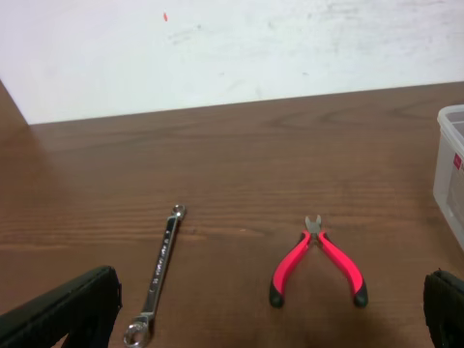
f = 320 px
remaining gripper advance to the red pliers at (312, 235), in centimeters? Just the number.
18.1
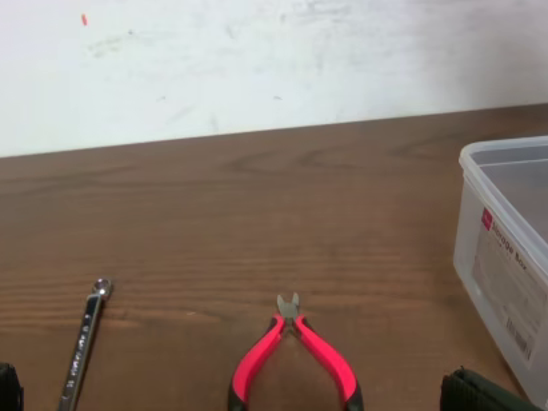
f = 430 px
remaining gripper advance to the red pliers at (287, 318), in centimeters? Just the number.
18.3
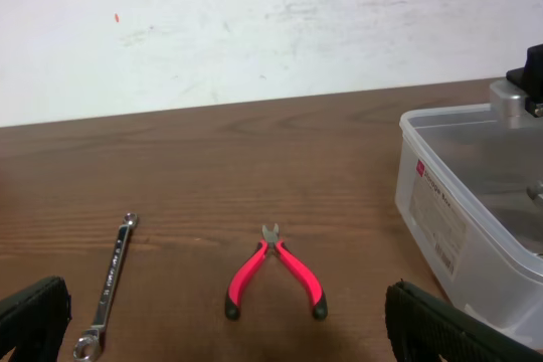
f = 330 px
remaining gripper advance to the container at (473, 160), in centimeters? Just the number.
23.4
